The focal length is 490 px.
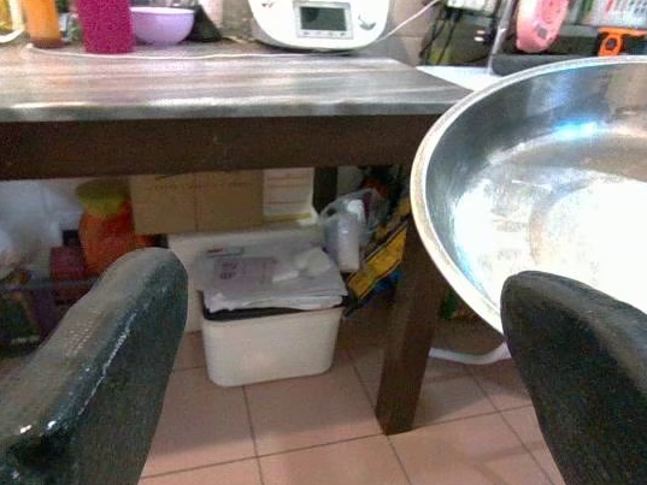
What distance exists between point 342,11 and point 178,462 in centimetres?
92.9

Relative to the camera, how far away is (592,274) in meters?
0.180

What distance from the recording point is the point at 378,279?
46.07 inches

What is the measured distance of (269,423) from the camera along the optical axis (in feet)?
3.353

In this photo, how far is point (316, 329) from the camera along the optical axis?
1.048 metres

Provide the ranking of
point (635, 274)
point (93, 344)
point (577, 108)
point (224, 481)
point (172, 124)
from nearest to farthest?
point (93, 344)
point (635, 274)
point (577, 108)
point (172, 124)
point (224, 481)

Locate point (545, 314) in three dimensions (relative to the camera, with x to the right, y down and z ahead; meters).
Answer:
(0.039, 0.013, 0.086)

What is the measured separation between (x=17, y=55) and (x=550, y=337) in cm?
91.6

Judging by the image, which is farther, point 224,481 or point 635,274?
point 224,481

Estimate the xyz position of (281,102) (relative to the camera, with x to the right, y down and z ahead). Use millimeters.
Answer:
(-51, -167, 585)

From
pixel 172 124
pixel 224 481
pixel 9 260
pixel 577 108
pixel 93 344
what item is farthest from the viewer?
pixel 9 260

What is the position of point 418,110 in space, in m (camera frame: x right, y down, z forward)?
(0.123, -0.172, 0.638)

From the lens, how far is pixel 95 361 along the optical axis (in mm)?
63

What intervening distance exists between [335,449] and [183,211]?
1.996 feet

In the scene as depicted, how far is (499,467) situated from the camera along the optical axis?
96.6cm

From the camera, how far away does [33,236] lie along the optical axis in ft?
3.707

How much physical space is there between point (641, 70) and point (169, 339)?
8.42 inches

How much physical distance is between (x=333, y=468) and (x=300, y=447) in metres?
0.079

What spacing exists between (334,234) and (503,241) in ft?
3.199

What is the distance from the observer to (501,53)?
97.9 cm

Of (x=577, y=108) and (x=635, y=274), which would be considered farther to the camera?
(x=577, y=108)

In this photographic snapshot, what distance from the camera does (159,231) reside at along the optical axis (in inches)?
43.39

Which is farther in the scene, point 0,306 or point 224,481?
point 0,306
